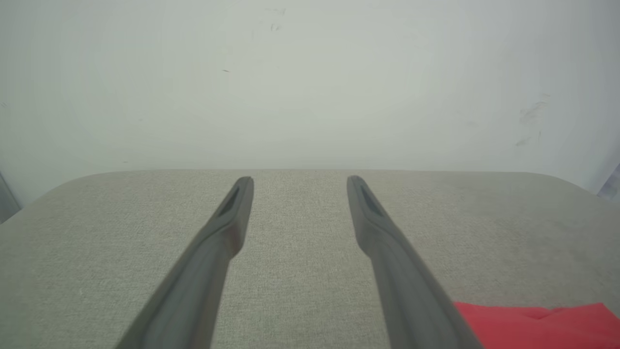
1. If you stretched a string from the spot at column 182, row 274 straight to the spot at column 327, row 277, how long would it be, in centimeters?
21.5
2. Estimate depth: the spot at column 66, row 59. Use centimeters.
47.7
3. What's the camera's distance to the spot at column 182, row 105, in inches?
21.5
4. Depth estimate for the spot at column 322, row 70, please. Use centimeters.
54.6
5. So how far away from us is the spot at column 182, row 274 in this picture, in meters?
0.063
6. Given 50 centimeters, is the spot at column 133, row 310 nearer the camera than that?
Yes
